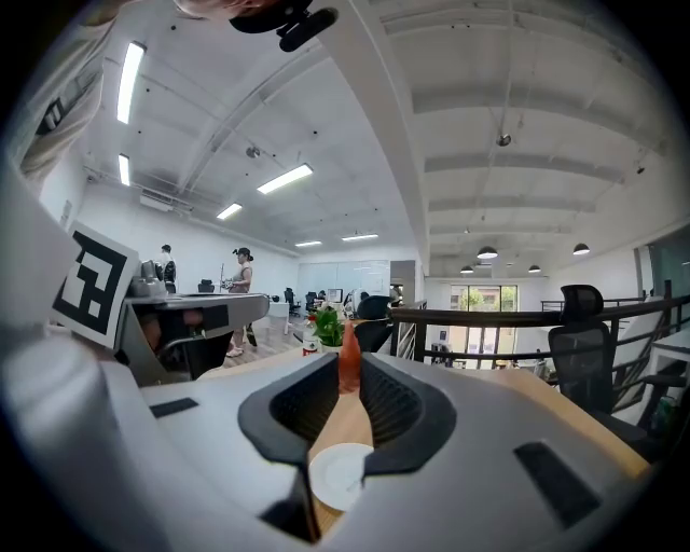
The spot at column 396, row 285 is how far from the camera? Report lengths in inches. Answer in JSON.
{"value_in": 239.0}
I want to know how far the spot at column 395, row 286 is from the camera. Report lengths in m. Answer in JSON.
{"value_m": 6.080}
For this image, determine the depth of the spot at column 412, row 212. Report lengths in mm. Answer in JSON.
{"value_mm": 1982}
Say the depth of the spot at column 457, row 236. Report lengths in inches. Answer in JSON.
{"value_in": 216.0}
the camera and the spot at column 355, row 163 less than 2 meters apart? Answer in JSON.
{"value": false}
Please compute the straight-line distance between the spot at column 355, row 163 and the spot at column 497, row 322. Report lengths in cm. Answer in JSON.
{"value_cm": 358.6}
